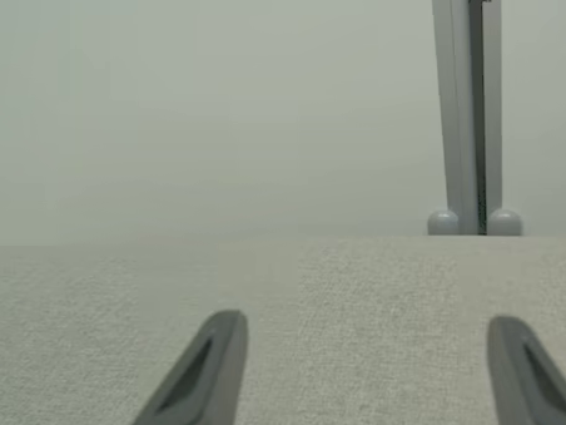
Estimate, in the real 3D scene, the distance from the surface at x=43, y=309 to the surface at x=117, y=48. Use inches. 17.2in
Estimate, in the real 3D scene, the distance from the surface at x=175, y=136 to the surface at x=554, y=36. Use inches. 18.0in
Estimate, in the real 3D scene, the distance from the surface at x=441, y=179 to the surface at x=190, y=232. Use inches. 14.2in
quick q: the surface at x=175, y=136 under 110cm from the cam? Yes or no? yes
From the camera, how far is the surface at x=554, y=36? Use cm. 59.2cm
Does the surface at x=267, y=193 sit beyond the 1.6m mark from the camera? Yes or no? no
